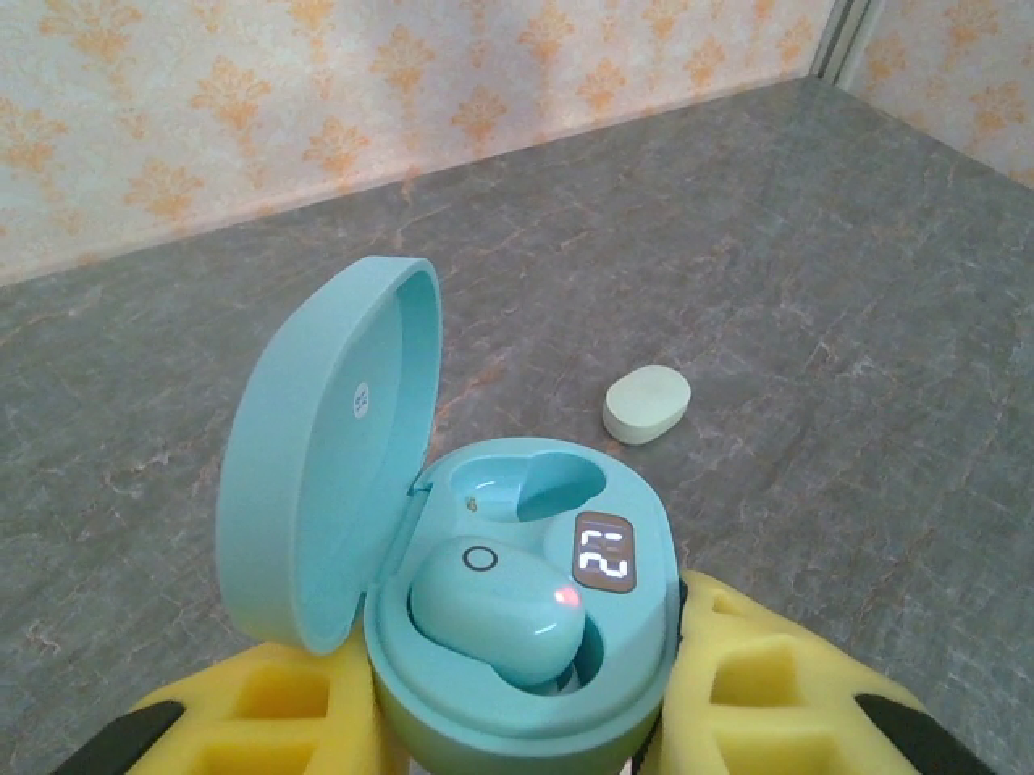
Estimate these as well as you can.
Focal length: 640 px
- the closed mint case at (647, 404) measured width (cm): 6
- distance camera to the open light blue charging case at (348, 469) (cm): 9
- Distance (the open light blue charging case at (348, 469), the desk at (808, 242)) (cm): 56
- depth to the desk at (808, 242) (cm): 55
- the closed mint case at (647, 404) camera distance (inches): 16
